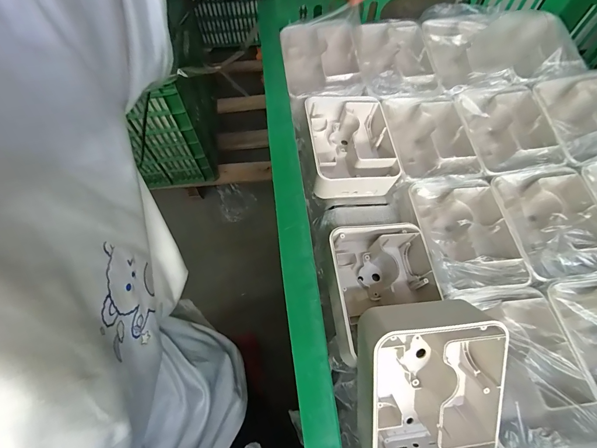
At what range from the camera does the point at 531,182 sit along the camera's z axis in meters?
0.365

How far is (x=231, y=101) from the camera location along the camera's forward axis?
1.238 metres

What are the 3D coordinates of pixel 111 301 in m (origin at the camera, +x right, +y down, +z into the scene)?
(-0.129, 0.053, 0.218)

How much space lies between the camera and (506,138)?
0.392 metres

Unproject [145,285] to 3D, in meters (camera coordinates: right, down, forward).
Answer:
(-0.128, 0.052, 0.265)

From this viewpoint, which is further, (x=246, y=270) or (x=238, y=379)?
(x=246, y=270)

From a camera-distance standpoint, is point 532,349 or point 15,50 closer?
point 15,50

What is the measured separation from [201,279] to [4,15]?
0.993 m

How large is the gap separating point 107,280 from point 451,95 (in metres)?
0.435

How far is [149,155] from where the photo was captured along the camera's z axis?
36.52 inches

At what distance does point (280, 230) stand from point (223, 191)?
0.966 m

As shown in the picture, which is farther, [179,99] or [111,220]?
[179,99]

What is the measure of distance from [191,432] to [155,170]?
0.838 m

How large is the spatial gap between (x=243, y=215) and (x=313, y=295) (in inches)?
37.61

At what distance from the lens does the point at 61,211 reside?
0.571 feet

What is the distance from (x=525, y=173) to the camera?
1.181 feet

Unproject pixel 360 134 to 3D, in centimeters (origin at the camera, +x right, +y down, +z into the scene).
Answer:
(8.4, -12.2, 42.7)

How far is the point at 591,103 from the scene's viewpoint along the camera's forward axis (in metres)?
0.391

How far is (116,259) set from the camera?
0.740 ft

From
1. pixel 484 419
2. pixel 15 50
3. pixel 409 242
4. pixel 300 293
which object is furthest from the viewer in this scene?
pixel 409 242

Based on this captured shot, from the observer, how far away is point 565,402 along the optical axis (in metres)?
0.255

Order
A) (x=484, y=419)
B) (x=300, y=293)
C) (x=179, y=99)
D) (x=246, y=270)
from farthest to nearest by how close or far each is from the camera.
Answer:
(x=246, y=270) → (x=179, y=99) → (x=484, y=419) → (x=300, y=293)

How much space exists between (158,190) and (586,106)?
1.122 metres
